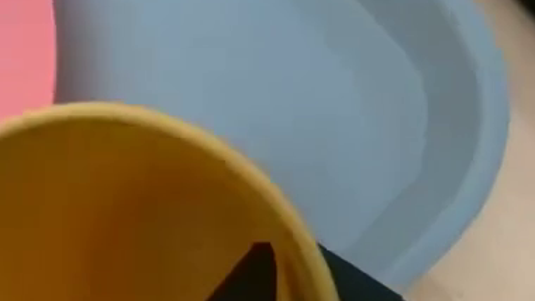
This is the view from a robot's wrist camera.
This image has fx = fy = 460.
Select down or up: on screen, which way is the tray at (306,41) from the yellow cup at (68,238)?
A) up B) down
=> A) up
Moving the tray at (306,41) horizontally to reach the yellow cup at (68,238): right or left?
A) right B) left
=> B) left
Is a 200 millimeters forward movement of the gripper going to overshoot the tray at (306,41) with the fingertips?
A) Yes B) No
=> A) Yes
